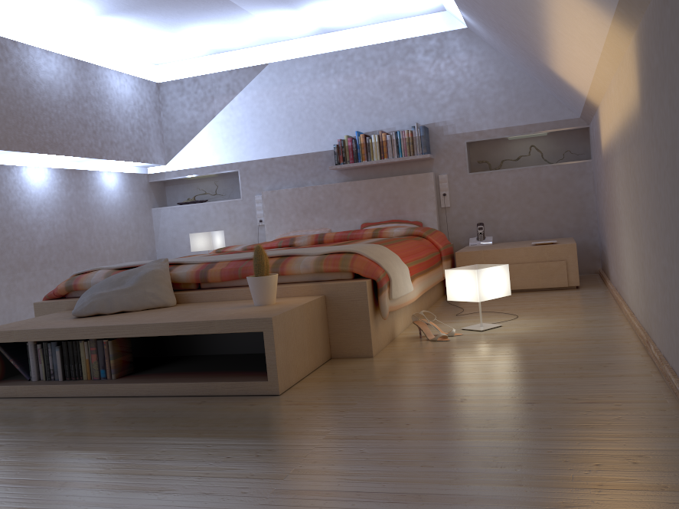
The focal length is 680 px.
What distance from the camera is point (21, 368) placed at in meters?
3.10

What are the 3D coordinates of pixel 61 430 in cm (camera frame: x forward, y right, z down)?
(242, -99, 63)

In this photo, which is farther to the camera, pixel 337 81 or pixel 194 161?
pixel 194 161

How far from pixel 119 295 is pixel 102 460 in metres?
1.36

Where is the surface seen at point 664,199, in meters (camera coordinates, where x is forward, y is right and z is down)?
(2.17, 1.03, -0.18)

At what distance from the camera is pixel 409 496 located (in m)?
1.59

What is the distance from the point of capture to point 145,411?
8.46 feet

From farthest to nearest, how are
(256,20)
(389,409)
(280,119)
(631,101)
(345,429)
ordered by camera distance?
(280,119) → (256,20) → (631,101) → (389,409) → (345,429)

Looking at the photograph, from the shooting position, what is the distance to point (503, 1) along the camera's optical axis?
12.4ft

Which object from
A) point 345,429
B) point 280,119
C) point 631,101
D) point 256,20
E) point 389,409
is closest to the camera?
point 345,429

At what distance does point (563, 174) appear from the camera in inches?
225

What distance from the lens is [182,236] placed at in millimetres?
6855

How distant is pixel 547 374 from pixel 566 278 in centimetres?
247

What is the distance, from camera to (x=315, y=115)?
250 inches

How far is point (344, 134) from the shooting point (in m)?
6.26

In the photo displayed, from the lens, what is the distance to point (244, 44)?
6355mm

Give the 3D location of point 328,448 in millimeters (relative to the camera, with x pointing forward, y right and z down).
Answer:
(1975, -33, 561)

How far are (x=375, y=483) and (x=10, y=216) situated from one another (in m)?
4.37

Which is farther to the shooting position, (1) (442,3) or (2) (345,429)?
(1) (442,3)

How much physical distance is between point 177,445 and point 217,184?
514 cm

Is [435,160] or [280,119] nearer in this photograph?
[435,160]

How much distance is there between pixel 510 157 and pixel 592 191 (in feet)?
2.64

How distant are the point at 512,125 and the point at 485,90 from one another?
0.38 m
